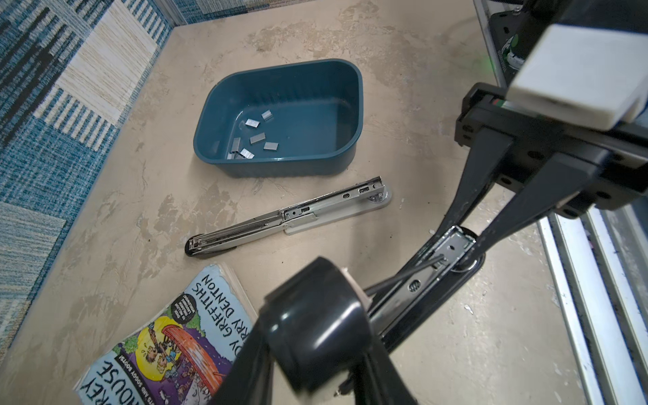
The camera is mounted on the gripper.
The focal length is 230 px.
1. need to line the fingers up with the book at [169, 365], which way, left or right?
Left
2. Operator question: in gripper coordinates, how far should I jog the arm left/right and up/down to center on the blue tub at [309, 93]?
Right by 0.002 meters and up by 0.059 meters
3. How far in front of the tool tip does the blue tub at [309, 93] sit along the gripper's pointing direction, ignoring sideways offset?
About 0.358 meters
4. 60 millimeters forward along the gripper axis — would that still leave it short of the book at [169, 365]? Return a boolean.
True
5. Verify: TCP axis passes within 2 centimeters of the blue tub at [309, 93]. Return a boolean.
False
